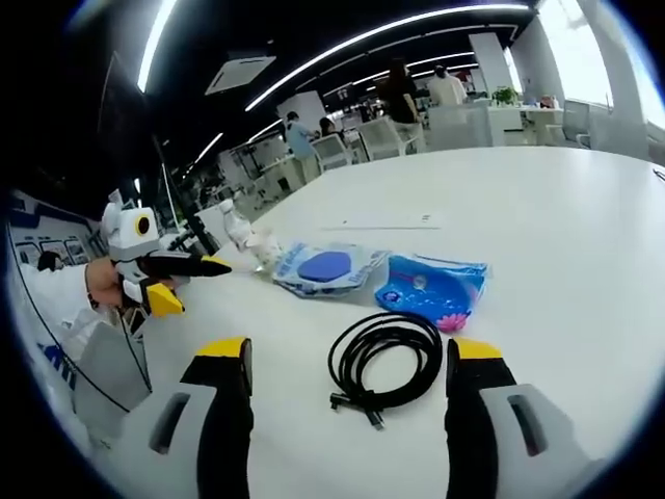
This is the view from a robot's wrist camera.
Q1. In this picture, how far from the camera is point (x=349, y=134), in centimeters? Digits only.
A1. 322.2

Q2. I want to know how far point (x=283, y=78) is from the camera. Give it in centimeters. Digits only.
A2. 358.8

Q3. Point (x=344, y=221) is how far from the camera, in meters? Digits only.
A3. 0.542

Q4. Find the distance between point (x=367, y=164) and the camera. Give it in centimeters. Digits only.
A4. 101.9

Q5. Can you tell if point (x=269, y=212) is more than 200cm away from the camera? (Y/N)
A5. N.

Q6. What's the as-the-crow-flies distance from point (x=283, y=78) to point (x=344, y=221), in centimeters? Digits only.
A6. 477.6

